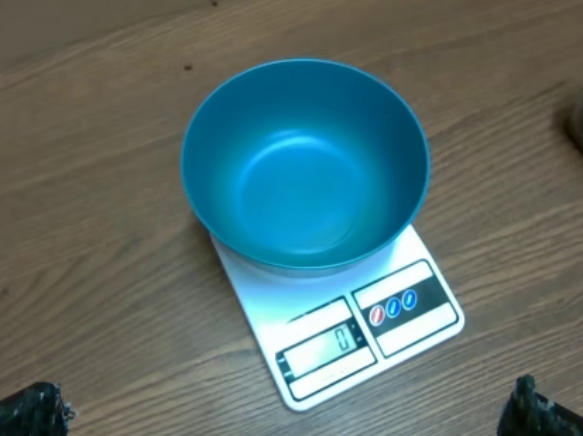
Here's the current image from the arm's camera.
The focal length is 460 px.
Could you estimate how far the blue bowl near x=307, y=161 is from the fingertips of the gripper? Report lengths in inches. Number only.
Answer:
11.9
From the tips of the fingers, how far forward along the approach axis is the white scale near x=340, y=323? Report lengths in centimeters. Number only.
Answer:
21.4
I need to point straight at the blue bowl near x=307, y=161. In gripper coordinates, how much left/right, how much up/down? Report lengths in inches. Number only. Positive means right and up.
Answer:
(+0.6, -1.2)
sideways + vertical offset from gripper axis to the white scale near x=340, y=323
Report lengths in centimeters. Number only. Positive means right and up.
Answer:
(+4.0, -13.1)
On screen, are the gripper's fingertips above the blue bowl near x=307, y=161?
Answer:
no
